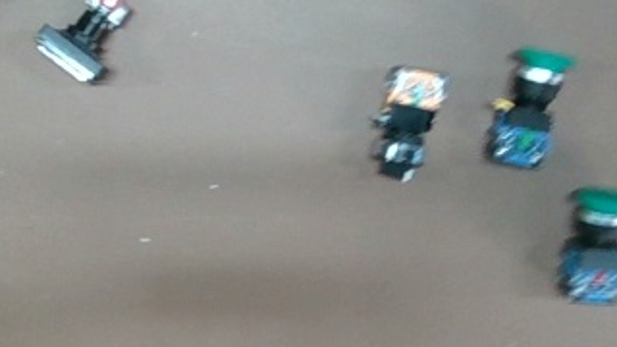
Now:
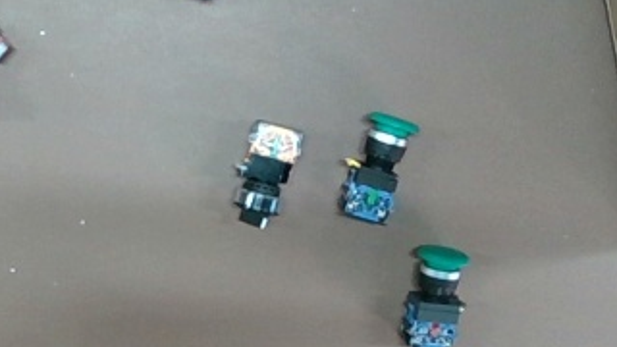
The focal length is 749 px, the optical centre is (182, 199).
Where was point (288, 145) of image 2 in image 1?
[430, 91]
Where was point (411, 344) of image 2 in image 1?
[571, 295]
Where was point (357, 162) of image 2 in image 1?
[507, 105]
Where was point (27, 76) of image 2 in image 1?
[150, 38]
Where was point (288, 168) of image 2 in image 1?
[431, 116]
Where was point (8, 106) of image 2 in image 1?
[131, 72]
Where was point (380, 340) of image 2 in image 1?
[536, 292]
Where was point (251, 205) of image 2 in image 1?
[393, 157]
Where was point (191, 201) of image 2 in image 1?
[327, 157]
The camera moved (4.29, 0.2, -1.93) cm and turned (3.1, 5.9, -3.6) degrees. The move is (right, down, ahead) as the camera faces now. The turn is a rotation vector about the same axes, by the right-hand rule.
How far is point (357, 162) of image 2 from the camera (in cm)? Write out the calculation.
Match in image 1: (507, 105)
Lens distortion: small
Corrected for the turn = (507, 105) rotated by (-3.1, -5.9, 3.6) degrees = (421, 166)
Shift in x = 421 - 357 = 64 px
Pixels from centre = 421 - 182 = 239 px
Depth = (focal length * move right - pixels from centre * move ahead) / shift = (749 * 4.29 - 239 * (-1.93)) / 64 = (3213.21 - (-461.27)) / 64 = 3674.48 / 64 = 57.4 cm
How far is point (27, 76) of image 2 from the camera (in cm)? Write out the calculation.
Match in image 1: (150, 38)
Lens distortion: small
Corrected for the turn = (150, 38) rotated by (-3.1, -5.9, 3.6) degrees = (82, 75)
Shift in x = 82 - 27 = 55 px
Pixels from centre = 82 - 182 = -100 px
Depth = (focal length * move right - pixels from centre * move ahead) / shift = (749 * 4.29 - (-100) * (-1.93)) / 55 = (3213.21 - 193) / 55 = 3020.21 / 55 = 54.9 cm
